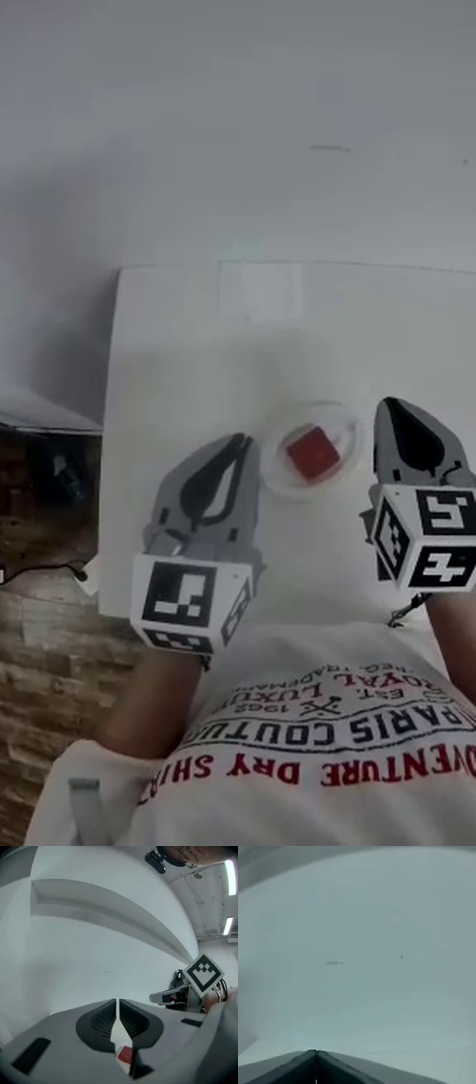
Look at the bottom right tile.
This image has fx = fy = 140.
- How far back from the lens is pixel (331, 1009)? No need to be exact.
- about 0.39 metres
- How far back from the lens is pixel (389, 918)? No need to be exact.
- about 0.35 metres
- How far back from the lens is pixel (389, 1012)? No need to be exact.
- about 0.38 metres
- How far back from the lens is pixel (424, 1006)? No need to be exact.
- about 0.37 metres
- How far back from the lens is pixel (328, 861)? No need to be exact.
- about 0.33 metres
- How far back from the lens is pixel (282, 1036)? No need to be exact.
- about 0.42 metres
